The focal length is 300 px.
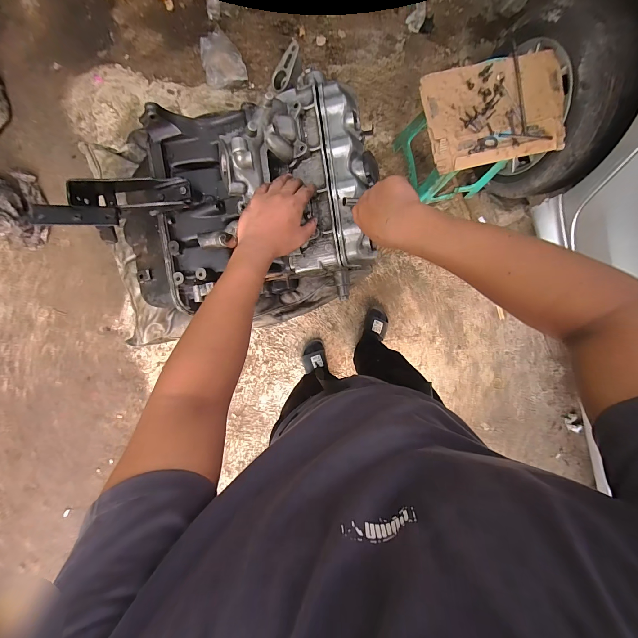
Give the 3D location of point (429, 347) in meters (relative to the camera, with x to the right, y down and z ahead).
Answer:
(0.500, 0.130, 1.367)

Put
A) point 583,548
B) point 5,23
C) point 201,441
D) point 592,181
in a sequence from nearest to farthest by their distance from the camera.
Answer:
point 583,548
point 201,441
point 592,181
point 5,23

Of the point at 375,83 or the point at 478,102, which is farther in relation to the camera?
the point at 375,83

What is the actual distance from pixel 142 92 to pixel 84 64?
0.227 meters

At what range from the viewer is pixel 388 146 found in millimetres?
1337

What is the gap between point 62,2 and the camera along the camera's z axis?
3.727 feet

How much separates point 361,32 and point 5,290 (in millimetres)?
1755

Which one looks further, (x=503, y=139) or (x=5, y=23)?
(x=5, y=23)

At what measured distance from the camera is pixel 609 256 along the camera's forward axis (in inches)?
34.78

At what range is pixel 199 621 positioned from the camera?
0.508 ft

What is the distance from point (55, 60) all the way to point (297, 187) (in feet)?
4.791

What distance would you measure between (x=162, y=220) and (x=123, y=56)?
1153mm

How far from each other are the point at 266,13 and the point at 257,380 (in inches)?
58.98

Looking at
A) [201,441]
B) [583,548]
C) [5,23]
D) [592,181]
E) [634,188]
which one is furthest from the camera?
[5,23]

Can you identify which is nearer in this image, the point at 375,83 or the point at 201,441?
the point at 201,441

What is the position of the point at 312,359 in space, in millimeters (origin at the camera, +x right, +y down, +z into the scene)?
(-26, 173, 1278)

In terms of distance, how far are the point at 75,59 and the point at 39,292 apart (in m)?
0.914

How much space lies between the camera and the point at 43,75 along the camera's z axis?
1.160 m

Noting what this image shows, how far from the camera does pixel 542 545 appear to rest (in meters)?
0.159

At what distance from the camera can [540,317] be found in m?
0.283

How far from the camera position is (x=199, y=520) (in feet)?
0.714

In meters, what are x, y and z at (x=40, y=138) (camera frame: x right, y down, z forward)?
(-1.072, -0.694, 1.158)

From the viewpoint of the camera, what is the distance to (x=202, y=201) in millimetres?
566
